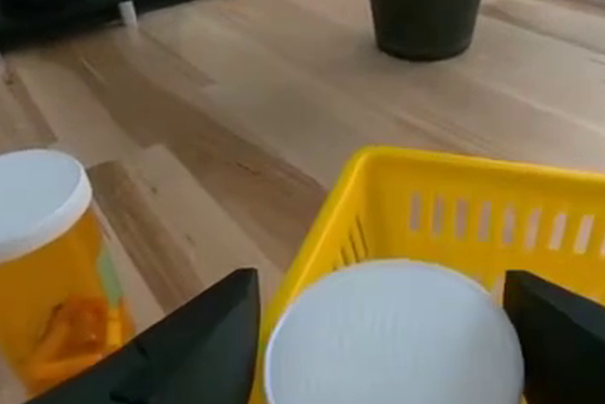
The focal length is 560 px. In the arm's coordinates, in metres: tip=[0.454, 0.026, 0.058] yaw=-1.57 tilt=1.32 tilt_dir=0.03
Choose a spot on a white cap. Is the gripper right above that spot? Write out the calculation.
White cap: pixel (392, 374)
Where the gripper would land: (391, 289)
Error right in the image ≈ -0.001 m
Error up in the image ≈ -0.021 m
Image right, in the arm's axes = (cos(yaw), sin(yaw)) = (cos(-1.57), sin(-1.57)) = (0.001, -1.000)
Image up, in the arm's axes = (-sin(yaw), cos(yaw)) = (1.000, 0.001)
Move = error right · image right + error up · image up = -0.001 · (0.001, -1.000) + (-0.021) · (1.000, 0.001) = (-0.021, 0.001) m
New position = tip + move = (0.454, 0.026) + (-0.021, 0.001) = (0.433, 0.027) m
Length of the move = √((-0.021)² + 0.001²) = 0.021 m
Lined up (within 0.02 m)? 0.021 ≥ 0.02, so no
